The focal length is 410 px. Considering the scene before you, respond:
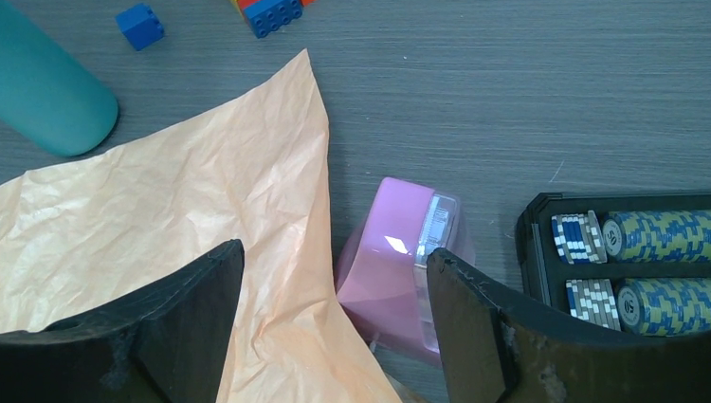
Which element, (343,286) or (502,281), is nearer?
(343,286)

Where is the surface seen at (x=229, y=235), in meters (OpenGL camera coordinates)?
(-0.122, -0.033, -0.394)

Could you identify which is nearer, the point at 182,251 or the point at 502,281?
the point at 502,281

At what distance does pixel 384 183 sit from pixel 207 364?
0.108 m

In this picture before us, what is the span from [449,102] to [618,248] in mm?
212

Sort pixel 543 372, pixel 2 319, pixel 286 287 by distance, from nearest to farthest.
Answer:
pixel 543 372 → pixel 286 287 → pixel 2 319

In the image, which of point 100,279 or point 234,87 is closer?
point 100,279

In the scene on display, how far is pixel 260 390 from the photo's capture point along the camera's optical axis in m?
0.336

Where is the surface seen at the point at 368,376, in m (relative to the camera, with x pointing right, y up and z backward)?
(0.008, -0.112, -0.261)

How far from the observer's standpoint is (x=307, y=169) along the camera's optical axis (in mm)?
376

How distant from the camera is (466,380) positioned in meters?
0.104

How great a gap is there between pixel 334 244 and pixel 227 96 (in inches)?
8.67

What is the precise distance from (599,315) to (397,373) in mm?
156

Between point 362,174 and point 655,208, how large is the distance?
0.241 meters

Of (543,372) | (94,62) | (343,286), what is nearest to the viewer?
(543,372)

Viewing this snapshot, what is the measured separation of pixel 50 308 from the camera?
1.259 feet

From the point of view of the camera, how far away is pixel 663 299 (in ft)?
0.906

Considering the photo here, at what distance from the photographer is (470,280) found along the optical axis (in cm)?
10.9

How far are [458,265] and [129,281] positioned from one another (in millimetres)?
370

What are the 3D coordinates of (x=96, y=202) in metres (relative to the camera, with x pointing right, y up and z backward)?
(-0.278, -0.001, -0.427)

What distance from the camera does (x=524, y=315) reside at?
0.086 metres

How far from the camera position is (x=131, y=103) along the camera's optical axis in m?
0.478

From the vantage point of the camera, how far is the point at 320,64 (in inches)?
18.58
